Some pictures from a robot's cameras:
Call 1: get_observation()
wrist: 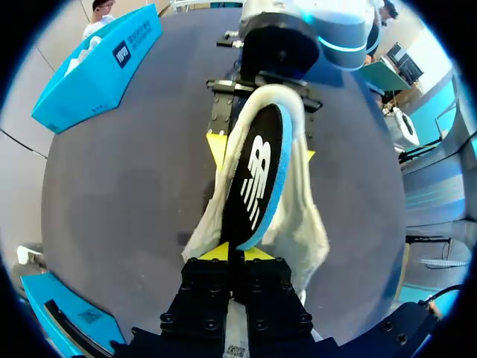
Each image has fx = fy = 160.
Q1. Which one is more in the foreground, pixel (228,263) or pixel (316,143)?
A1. pixel (228,263)

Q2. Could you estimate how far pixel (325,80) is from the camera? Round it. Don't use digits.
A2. twenty-six centimetres

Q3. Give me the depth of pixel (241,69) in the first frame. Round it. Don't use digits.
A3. fourteen centimetres

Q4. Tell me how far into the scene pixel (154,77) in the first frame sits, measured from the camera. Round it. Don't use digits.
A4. twenty-four centimetres

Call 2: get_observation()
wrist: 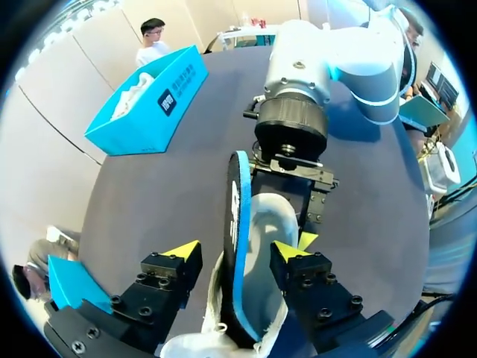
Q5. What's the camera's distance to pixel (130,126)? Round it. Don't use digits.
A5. twenty-six centimetres

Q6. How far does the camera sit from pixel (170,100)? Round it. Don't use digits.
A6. thirty-three centimetres

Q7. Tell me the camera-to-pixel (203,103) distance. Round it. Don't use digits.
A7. forty centimetres

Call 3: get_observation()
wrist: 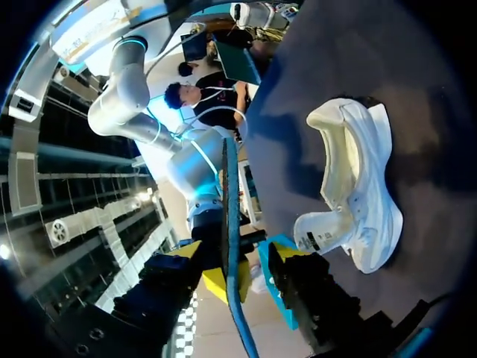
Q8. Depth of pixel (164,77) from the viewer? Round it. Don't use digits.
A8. one hundred eighty-nine centimetres

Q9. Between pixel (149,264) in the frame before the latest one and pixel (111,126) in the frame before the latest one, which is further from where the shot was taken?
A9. pixel (111,126) in the frame before the latest one

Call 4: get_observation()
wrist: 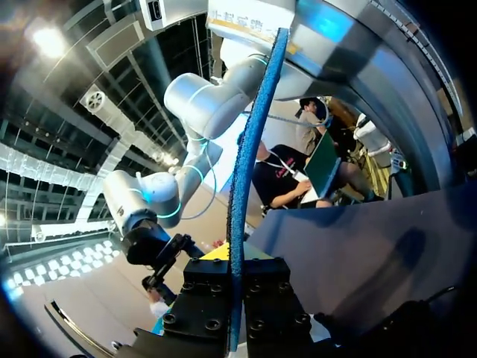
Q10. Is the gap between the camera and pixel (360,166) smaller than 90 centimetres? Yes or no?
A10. no

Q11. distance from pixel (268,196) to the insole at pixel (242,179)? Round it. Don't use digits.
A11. one hundred twenty-seven centimetres

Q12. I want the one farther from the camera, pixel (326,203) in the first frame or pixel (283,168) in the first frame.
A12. pixel (326,203) in the first frame

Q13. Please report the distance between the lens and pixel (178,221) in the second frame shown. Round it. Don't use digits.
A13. twenty-seven centimetres

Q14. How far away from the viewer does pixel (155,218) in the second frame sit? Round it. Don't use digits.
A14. twenty-eight centimetres

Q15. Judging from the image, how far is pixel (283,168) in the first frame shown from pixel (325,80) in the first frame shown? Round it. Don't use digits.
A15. thirty-five centimetres

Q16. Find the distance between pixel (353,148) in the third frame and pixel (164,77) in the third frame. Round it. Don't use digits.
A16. two hundred sixty-eight centimetres

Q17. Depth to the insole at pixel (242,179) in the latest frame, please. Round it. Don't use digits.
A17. eight centimetres

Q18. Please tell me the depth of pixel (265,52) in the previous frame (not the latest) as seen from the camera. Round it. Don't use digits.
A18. eighty centimetres

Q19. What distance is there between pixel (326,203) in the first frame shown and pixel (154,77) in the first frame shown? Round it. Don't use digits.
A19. thirty-nine centimetres

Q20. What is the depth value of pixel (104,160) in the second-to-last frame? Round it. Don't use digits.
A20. three hundred forty-nine centimetres

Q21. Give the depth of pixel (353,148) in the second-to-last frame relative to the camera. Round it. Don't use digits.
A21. nineteen centimetres

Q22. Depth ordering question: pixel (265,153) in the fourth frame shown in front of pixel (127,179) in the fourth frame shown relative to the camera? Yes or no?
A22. no

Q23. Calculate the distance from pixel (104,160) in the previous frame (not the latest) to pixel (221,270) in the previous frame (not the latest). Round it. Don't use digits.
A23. five hundred thirty centimetres

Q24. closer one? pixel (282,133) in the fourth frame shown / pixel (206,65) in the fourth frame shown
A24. pixel (282,133) in the fourth frame shown

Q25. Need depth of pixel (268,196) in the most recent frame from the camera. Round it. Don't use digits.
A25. one hundred thirty-two centimetres

